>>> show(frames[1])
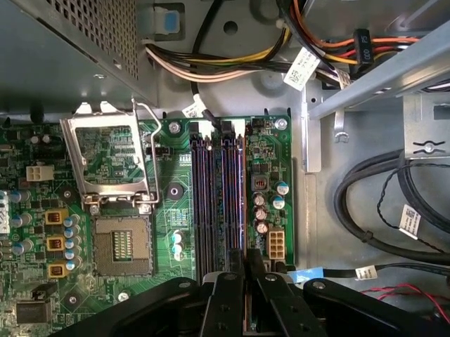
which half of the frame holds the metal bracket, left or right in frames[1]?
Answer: Right
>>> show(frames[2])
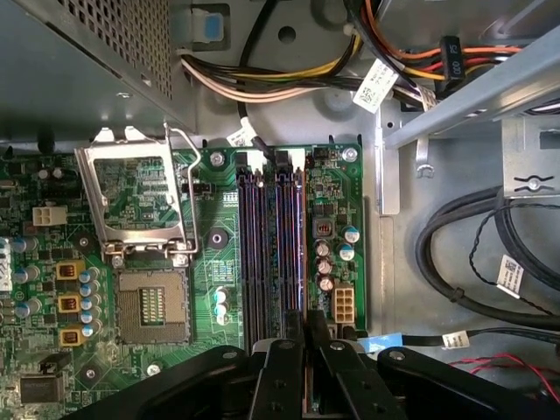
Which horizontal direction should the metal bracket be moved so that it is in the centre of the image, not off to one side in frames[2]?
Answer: Left
